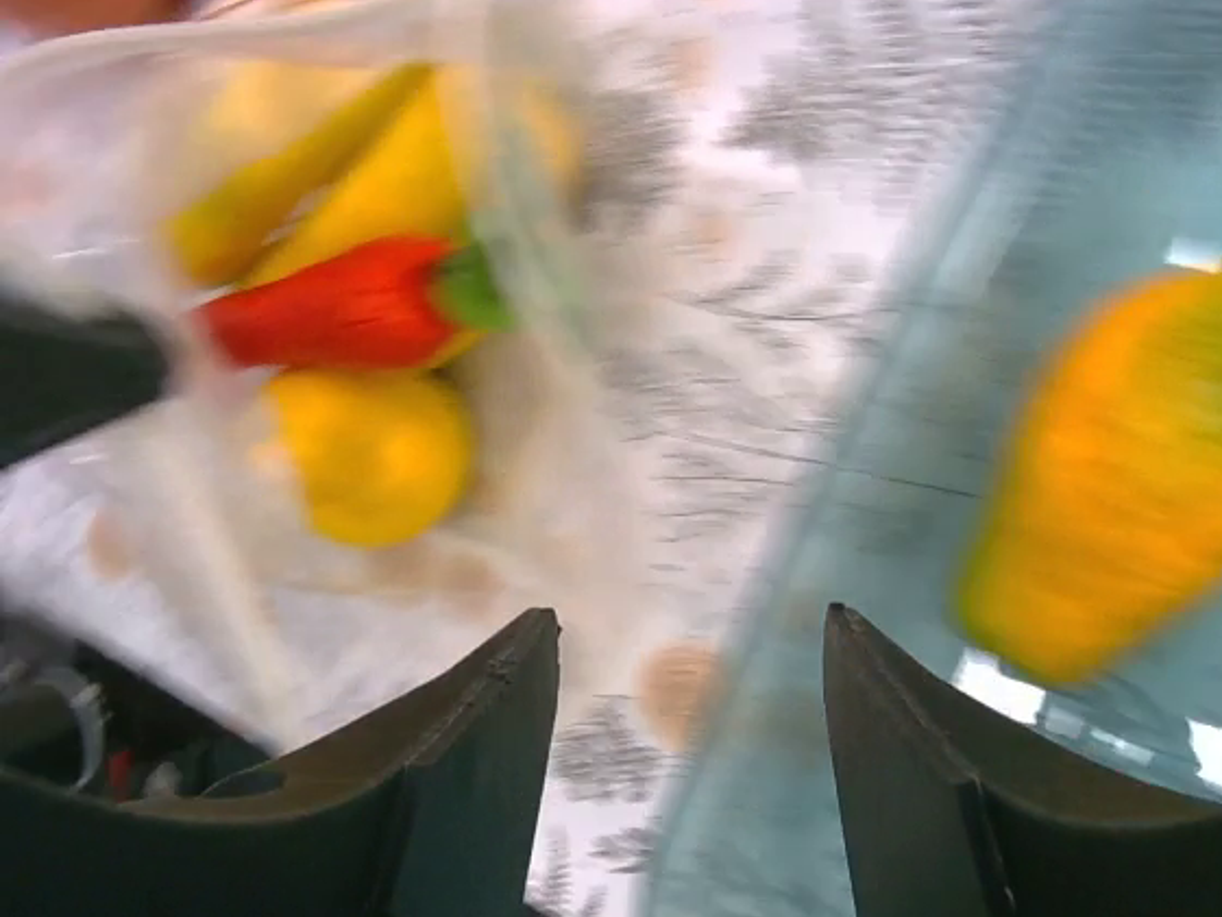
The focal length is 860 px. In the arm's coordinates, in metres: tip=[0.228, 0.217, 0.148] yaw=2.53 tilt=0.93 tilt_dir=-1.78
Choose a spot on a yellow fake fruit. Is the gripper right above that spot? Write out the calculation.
Yellow fake fruit: pixel (380, 443)
Going straight down, the gripper lands at: (893, 561)
Error right in the image ≈ -0.155 m
Error up in the image ≈ 0.038 m
Image right, in the arm's axes = (cos(yaw), sin(yaw)) = (cos(2.53), sin(2.53)) = (-0.819, 0.574)
Image up, in the arm's axes = (-sin(yaw), cos(yaw)) = (-0.574, -0.819)
Move = error right × image right + error up × image up = -0.155 × (-0.819, 0.574) + 0.038 × (-0.574, -0.819) = (0.105, -0.120) m
Target = tip + move = (0.228, 0.217) + (0.105, -0.120) = (0.333, 0.097) m
Distance to move = √(0.105² + (-0.120)²) = 0.159 m
Lined up (within 0.02 m)? 0.159 ≥ 0.02, so no
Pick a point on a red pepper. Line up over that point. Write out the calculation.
Red pepper: pixel (380, 306)
Going straight down, the gripper lands at: (893, 561)
Error right in the image ≈ -0.131 m
Error up in the image ≈ 0.077 m
Image right, in the arm's axes = (cos(yaw), sin(yaw)) = (cos(2.53), sin(2.53)) = (-0.819, 0.574)
Image up, in the arm's axes = (-sin(yaw), cos(yaw)) = (-0.574, -0.819)
Move = error right × image right + error up × image up = -0.131 × (-0.819, 0.574) + 0.077 × (-0.574, -0.819) = (0.063, -0.138) m
Target = tip + move = (0.228, 0.217) + (0.063, -0.138) = (0.291, 0.079) m
Distance to move = √(0.063² + (-0.138)²) = 0.152 m
Lined up already (within 0.02 m)? 0.152 ≥ 0.02, so no
